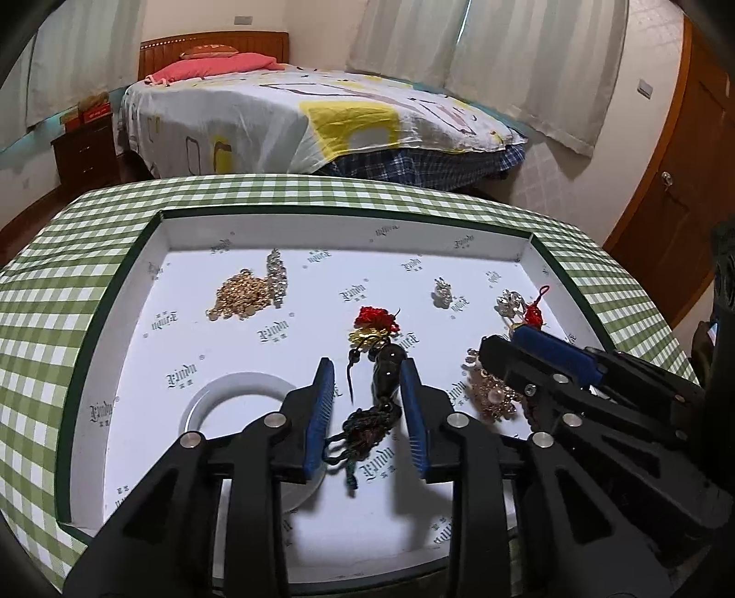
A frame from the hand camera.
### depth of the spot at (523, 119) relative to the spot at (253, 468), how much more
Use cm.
104.7

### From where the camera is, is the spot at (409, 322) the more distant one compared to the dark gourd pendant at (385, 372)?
yep

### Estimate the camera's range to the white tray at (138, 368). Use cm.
11.5

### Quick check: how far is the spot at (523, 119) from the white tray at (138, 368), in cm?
167.8

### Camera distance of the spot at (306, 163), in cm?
34.6

